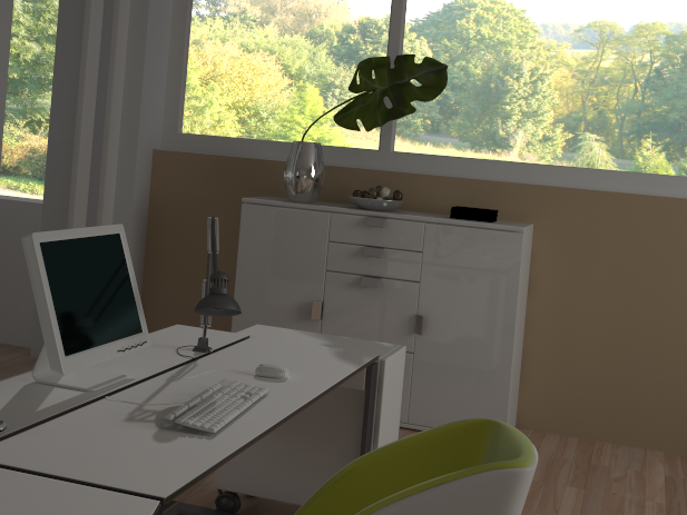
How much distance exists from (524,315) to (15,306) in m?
2.60

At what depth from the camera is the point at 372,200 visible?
5087 millimetres

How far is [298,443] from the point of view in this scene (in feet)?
12.0

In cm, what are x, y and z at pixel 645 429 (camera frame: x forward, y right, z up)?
(512, 155, -88)

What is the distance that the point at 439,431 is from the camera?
2380mm

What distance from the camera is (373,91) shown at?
17.2 ft

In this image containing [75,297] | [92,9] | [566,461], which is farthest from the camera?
[92,9]

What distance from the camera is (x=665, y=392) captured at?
16.6ft

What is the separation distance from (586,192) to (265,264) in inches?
68.3

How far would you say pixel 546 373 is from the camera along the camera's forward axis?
17.2ft

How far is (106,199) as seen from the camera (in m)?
5.65

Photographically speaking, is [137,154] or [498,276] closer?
[498,276]

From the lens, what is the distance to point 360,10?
5497 millimetres

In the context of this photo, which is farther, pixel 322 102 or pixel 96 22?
pixel 322 102

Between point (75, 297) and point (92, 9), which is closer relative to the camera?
point (75, 297)

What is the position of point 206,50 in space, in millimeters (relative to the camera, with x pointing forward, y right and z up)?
(5804, -822, 1242)

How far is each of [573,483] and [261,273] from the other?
6.27ft

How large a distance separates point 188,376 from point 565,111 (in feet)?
9.78

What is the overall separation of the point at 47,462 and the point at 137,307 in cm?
90

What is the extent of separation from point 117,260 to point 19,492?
42.7 inches

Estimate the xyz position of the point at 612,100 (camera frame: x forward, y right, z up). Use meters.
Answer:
(5.12, 1.43, 0.83)

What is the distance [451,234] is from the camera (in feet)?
16.2

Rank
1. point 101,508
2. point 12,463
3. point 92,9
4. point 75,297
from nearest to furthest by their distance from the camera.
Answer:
point 101,508, point 12,463, point 75,297, point 92,9
